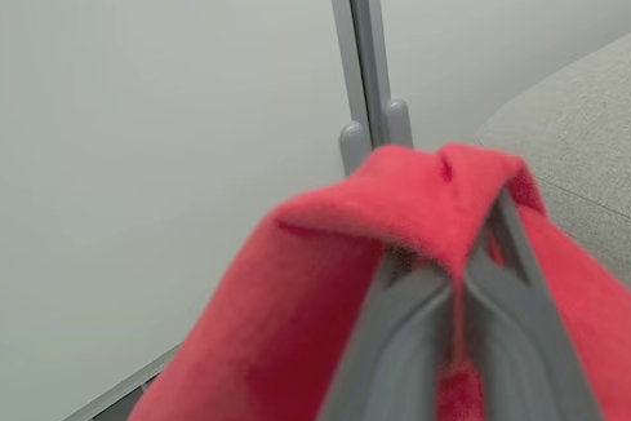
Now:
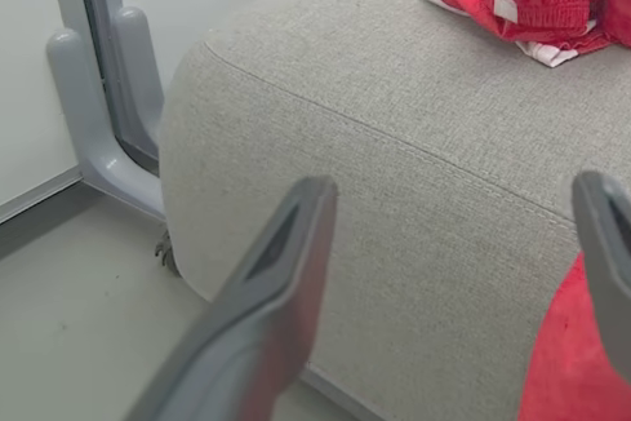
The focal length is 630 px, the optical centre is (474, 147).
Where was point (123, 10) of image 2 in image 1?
[391, 102]
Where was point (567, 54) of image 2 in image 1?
out of view
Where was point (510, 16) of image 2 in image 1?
out of view
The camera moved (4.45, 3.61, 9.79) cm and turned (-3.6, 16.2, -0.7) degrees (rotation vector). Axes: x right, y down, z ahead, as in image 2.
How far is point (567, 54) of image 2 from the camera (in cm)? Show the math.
Match in image 1: out of view, so can't triangulate
Depth: about 42.3 cm
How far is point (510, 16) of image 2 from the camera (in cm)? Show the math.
Match in image 1: out of view, so can't triangulate
Depth: about 41.1 cm
